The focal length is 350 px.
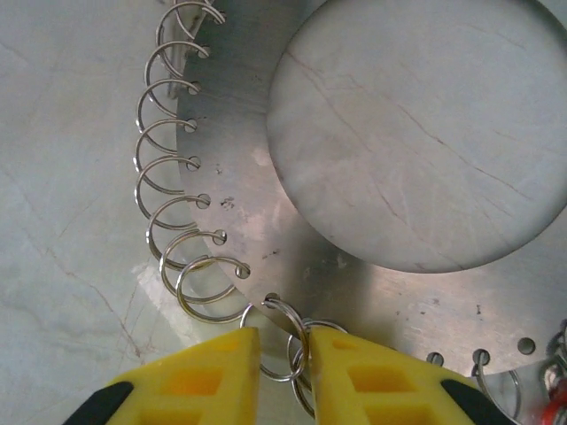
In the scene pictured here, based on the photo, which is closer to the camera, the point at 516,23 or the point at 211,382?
the point at 211,382

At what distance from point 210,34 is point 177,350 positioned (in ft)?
0.327

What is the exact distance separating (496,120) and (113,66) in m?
0.122

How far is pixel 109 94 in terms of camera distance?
0.117m

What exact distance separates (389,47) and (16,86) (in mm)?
129

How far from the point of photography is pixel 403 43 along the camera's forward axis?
0.103 m

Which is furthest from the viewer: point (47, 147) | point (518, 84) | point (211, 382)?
point (47, 147)

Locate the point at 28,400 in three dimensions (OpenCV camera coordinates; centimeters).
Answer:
(-8.2, 6.1, 11.3)

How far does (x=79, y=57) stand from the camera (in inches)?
4.74

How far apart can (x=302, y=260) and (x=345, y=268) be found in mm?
12

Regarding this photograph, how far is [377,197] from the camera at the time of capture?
0.100 metres

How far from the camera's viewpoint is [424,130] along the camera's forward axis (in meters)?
0.100

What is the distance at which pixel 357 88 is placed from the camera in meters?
0.104

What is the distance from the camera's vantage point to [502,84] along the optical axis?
9.8cm

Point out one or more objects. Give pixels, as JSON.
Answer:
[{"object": "small split ring", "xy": [282, 350]}]

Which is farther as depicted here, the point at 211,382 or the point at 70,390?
the point at 70,390

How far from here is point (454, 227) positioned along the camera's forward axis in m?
0.097

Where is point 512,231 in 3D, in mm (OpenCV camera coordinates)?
(64, 5, 94)
